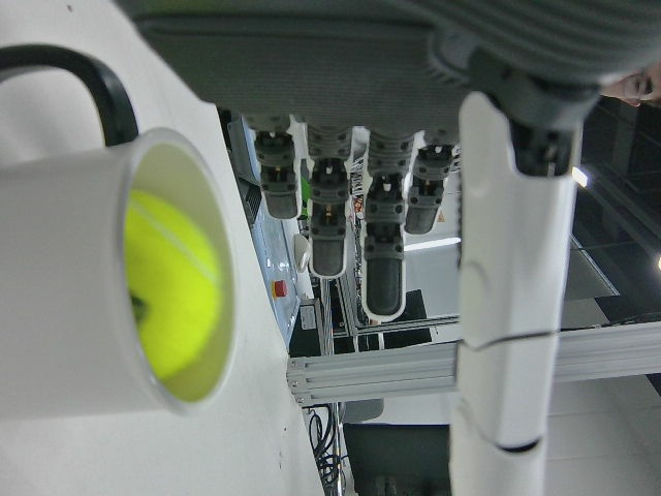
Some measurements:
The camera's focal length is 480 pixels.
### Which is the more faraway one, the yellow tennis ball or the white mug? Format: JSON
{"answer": "yellow tennis ball"}

